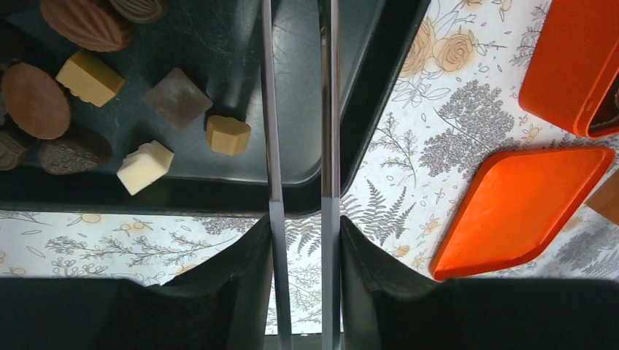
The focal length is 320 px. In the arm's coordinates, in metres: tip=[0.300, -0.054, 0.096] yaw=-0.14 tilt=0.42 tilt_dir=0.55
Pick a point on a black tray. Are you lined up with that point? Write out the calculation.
Black tray: pixel (205, 39)
Where the gripper would land: (306, 218)
Error right in the image ~ -0.029 m
Error up in the image ~ 0.066 m
Image right, in the arm's axes = (cos(yaw), sin(yaw)) = (cos(-0.14), sin(-0.14)) = (0.990, -0.140)
Image up, in the arm's axes = (-sin(yaw), cos(yaw)) = (0.140, 0.990)
Move = error right * image right + error up * image up = -0.029 * (0.990, -0.140) + 0.066 * (0.140, 0.990) = (-0.019, 0.069) m
Goal = tip + move = (0.300, -0.054) + (-0.019, 0.069) = (0.281, 0.015) m
Distance to move = sqrt((-0.019)**2 + 0.069**2) = 0.072 m
Lined up (within 0.02 m)? 0.072 >= 0.02, so no
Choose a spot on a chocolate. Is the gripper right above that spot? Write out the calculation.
Chocolate: pixel (69, 154)
Where the gripper would land: (306, 218)
Error right in the image ~ -0.112 m
Error up in the image ~ 0.014 m
Image right, in the arm's axes = (cos(yaw), sin(yaw)) = (cos(-0.14), sin(-0.14)) = (0.990, -0.140)
Image up, in the arm's axes = (-sin(yaw), cos(yaw)) = (0.140, 0.990)
Move = error right * image right + error up * image up = -0.112 * (0.990, -0.140) + 0.014 * (0.140, 0.990) = (-0.109, 0.030) m
Goal = tip + move = (0.300, -0.054) + (-0.109, 0.030) = (0.191, -0.024) m
Distance to move = sqrt((-0.109)**2 + 0.030**2) = 0.113 m
Lined up (within 0.02 m)? 0.113 >= 0.02, so no
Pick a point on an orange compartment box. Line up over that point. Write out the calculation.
Orange compartment box: pixel (570, 85)
Where the gripper would land: (306, 218)
Error right in the image ~ 0.213 m
Error up in the image ~ 0.028 m
Image right, in the arm's axes = (cos(yaw), sin(yaw)) = (cos(-0.14), sin(-0.14)) = (0.990, -0.140)
Image up, in the arm's axes = (-sin(yaw), cos(yaw)) = (0.140, 0.990)
Move = error right * image right + error up * image up = 0.213 * (0.990, -0.140) + 0.028 * (0.140, 0.990) = (0.215, -0.002) m
Goal = tip + move = (0.300, -0.054) + (0.215, -0.002) = (0.515, -0.056) m
Distance to move = sqrt(0.215**2 + (-0.002)**2) = 0.215 m
Lined up before the move (within 0.02 m)? 0.215 >= 0.02, so no
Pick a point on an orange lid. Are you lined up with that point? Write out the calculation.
Orange lid: pixel (531, 186)
Where the gripper would land: (306, 218)
Error right in the image ~ 0.286 m
Error up in the image ~ -0.103 m, after correcting for the viewing angle (in raw pixels, the point is above the landing spot)
Image right, in the arm's axes = (cos(yaw), sin(yaw)) = (cos(-0.14), sin(-0.14)) = (0.990, -0.140)
Image up, in the arm's axes = (-sin(yaw), cos(yaw)) = (0.140, 0.990)
Move = error right * image right + error up * image up = 0.286 * (0.990, -0.140) + (-0.103) * (0.140, 0.990) = (0.269, -0.142) m
Goal = tip + move = (0.300, -0.054) + (0.269, -0.142) = (0.569, -0.196) m
Distance to move = sqrt(0.269**2 + (-0.142)**2) = 0.304 m
Lined up (within 0.02 m)? 0.304 >= 0.02, so no
